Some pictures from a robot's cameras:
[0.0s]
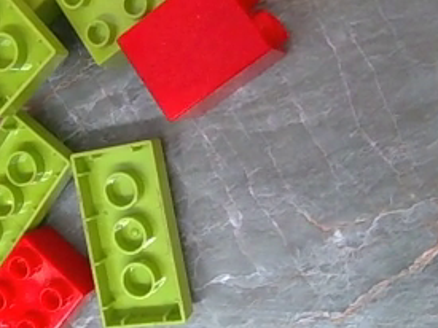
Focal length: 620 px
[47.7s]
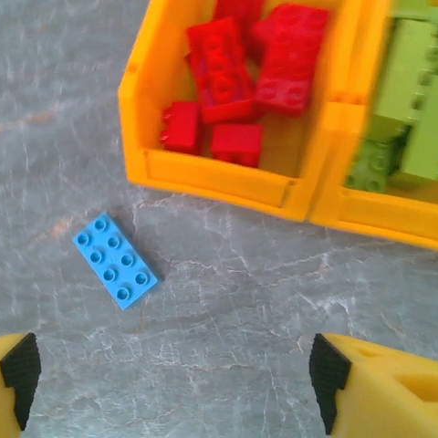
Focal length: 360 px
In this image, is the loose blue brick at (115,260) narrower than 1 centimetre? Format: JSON {"estimate": false}
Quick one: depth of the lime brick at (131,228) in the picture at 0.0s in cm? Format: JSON {"estimate_cm": 22.2}
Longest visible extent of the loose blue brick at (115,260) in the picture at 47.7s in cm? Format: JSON {"estimate_cm": 6.3}
